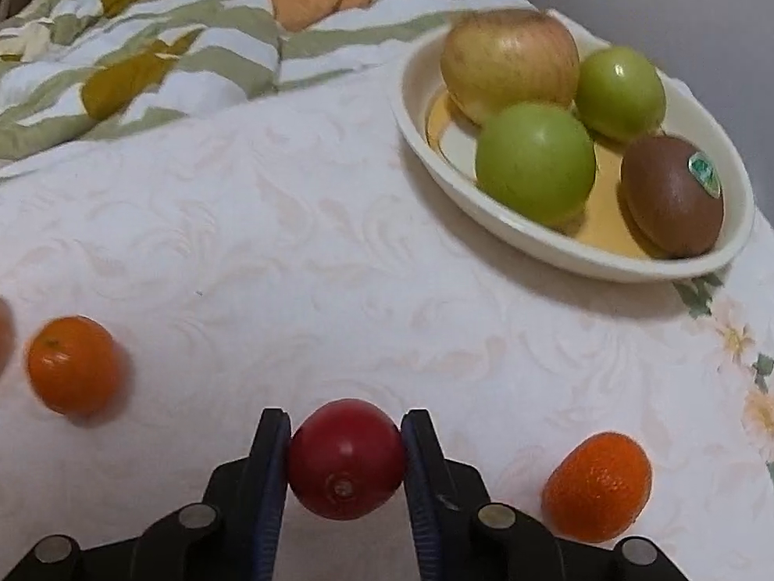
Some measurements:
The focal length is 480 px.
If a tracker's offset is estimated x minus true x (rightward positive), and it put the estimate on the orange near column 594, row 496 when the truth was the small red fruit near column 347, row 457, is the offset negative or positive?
Positive.
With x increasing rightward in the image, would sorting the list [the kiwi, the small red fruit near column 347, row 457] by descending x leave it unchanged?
Yes.
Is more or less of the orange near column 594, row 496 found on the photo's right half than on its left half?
More.
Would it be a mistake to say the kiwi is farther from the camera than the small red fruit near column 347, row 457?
No.
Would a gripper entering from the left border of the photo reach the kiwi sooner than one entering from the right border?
No.
